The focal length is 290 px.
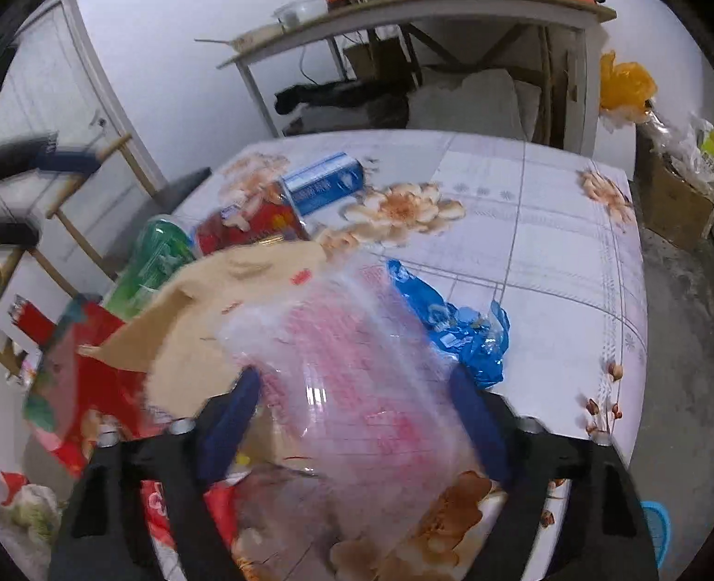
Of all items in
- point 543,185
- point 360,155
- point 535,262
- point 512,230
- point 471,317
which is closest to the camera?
point 471,317

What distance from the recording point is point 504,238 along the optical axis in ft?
0.676

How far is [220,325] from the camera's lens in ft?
0.421

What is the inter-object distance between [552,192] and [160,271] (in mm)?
402

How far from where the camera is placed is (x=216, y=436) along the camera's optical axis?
2.66 inches

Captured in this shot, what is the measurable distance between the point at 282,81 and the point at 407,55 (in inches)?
32.94

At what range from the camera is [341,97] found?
0.808 metres

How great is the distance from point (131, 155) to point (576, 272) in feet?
4.095

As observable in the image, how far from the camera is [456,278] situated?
19.5 centimetres

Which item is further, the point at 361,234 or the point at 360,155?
the point at 360,155

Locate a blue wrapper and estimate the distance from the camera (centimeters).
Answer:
(458,332), 13.3 centimeters

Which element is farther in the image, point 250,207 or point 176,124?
point 176,124

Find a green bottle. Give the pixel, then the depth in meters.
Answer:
(156, 258), 0.241 meters

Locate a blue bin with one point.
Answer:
[657,532]

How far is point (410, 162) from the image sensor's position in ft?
1.040

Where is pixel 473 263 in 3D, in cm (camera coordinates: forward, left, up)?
(19.9, -8.7, 2.1)

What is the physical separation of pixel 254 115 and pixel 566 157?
5.300 feet

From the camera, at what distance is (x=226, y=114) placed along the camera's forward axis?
122.2 centimetres

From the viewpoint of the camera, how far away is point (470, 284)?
18.8 cm

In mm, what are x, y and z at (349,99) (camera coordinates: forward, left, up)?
(812, 22, 648)
